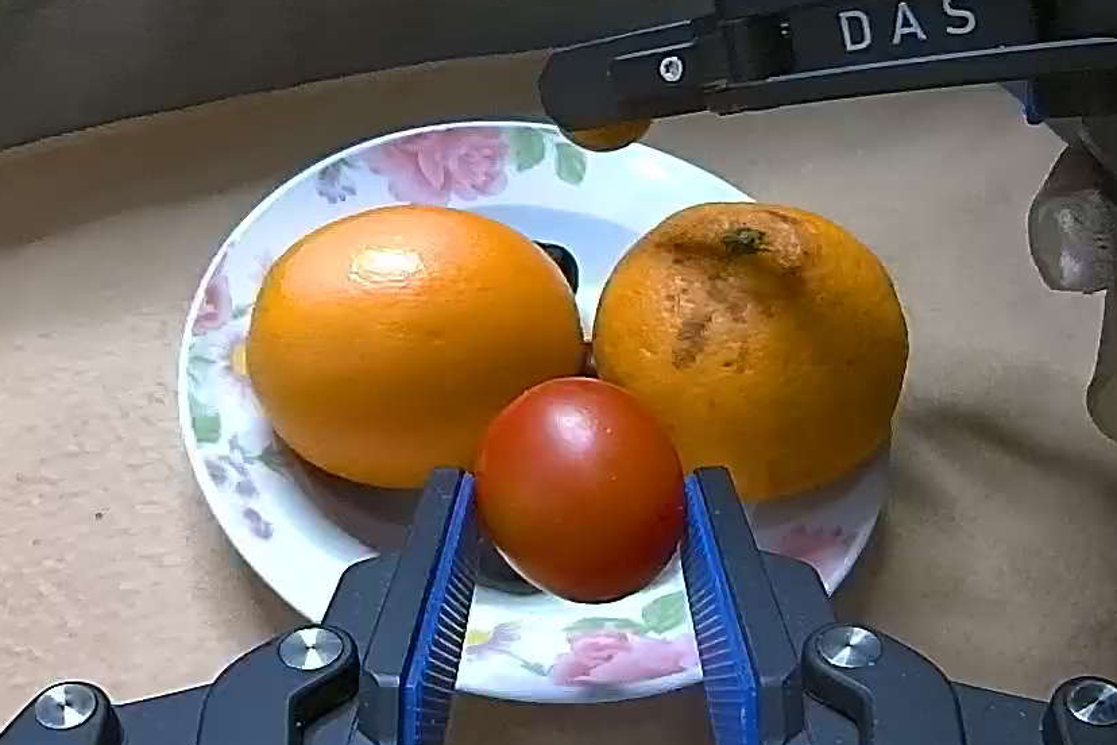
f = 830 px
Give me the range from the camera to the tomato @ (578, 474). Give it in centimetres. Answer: 10.7 cm from the camera.
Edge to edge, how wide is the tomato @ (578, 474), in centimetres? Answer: About 2.8 cm, judging by the image.
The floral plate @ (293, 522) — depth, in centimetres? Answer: It's 16.4 cm away.
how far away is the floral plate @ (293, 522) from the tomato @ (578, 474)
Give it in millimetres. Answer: Somewhere around 87 mm.
